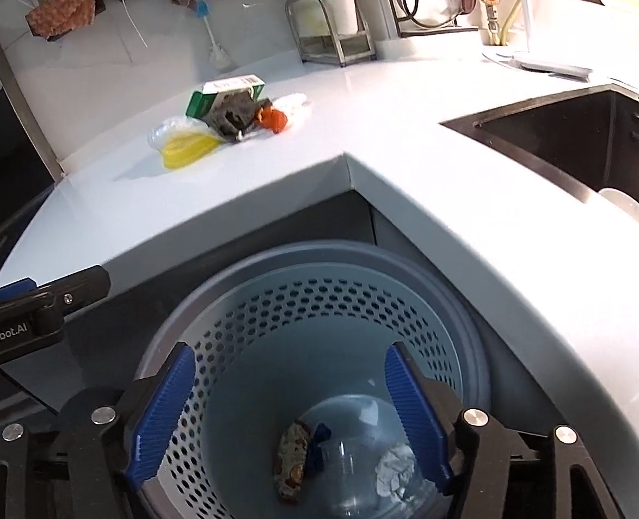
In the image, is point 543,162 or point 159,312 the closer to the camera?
point 543,162

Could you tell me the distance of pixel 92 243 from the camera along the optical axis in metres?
0.278

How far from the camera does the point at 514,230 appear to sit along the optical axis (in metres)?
0.161

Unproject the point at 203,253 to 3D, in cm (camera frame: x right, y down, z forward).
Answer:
(-10.2, -0.6, 28.3)

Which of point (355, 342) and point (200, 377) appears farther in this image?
point (355, 342)

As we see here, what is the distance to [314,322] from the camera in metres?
0.353

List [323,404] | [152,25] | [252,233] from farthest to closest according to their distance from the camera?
[152,25] > [323,404] > [252,233]

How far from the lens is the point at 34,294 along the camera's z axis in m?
0.100

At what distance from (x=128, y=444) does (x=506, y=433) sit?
0.091m

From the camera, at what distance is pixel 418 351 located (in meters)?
0.287

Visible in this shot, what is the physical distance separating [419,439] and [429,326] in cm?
17.7

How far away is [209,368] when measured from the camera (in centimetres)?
30.9

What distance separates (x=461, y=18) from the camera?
521mm

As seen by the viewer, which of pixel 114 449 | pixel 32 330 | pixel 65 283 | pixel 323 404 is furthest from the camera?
pixel 323 404

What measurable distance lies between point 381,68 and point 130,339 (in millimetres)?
559

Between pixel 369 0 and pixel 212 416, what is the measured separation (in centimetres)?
71.5

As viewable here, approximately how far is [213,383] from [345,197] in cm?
22.6

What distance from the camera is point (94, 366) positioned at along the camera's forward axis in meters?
0.306

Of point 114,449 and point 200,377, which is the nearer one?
point 114,449

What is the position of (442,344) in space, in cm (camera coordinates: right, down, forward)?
(9.3, 6.2, 23.3)

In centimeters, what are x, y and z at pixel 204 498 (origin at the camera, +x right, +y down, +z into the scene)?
(-8.9, 19.5, 21.0)

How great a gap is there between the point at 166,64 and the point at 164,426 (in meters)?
0.801

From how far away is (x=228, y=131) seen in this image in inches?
13.80
